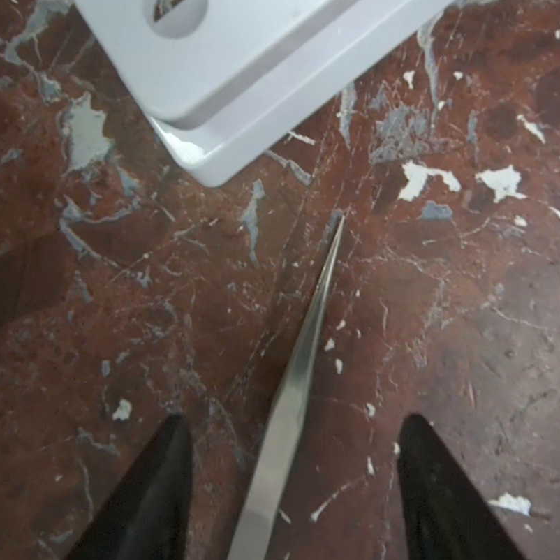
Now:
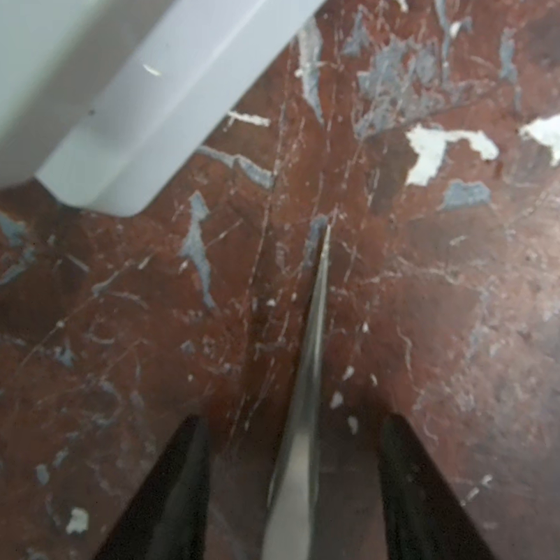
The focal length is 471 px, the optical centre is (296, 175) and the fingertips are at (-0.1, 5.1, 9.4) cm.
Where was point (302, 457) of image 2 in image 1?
[300, 388]
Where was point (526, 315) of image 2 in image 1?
[468, 302]
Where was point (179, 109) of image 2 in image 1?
[261, 122]
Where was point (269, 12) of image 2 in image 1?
[325, 75]
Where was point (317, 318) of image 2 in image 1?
[325, 281]
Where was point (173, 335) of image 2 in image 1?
[223, 277]
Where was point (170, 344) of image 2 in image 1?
[219, 283]
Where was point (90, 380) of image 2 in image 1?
[157, 300]
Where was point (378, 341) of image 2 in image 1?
[365, 305]
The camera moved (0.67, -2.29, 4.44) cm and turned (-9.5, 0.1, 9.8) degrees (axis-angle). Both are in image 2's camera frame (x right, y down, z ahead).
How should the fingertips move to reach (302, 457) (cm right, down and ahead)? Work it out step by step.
In image 1: (300, 388)
Lens distortion: small
Without the rotation = (300, 388) rotated by (9.5, -0.1, -9.8) degrees = (327, 297)
Shift in y = 297 − 457 = -160 px
Pixels from centre = 297 − 175 = 122 px
Depth = (focal length × move down − pixels from centre × move ahead) / shift = (471 × (-2.29) − 122 × 4.44) / (-160) = (-1078.59 − 541.68) / (-160) = -1620.27 / (-160) = 10.1 cm
Right of the camera ≈ 0.1 cm
Down from the camera ≈ 5.7 cm
Offset = (right, down, depth) − fingertips = (0.1, 5.7, 10.1) − (-0.1, 5.1, 9.4) = (0.2, 0.6, 0.7) cm
Between the fingers? yes
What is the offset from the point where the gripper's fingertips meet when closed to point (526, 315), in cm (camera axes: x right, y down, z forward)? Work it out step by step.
In image 1: (468, 302)
Lens distortion: small
Without the rotation = (468, 302) rotated by (9.5, -0.1, -9.8) degrees = (475, 192)
Shift in y = 192 − 315 = -123 px
Pixels from centre = 192 − 175 = 17 px
Depth = (focal length × move down − pixels from centre × move ahead) / shift = (471 × (-2.29) − 17 × 4.44) / (-123) = (-1078.59 − 75.48) / (-123) = -1154.07 / (-123) = 9.4 cm
Right of the camera ≈ 4.6 cm
Down from the camera ≈ 2.6 cm
Offset = (right, down, depth) − fingertips = (4.6, 2.6, 9.4) − (-0.1, 5.1, 9.4) = (4.7, -2.5, 0.0) cm
Between the fingers? no
